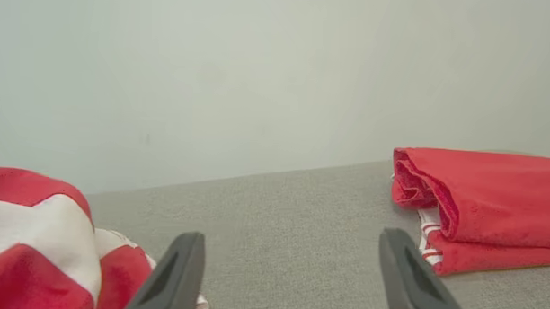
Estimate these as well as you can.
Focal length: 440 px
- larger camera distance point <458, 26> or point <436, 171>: Point <458, 26>
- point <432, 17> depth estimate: 556 mm
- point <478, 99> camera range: 587 mm
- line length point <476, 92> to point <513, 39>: 76 mm
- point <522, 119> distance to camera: 589 mm
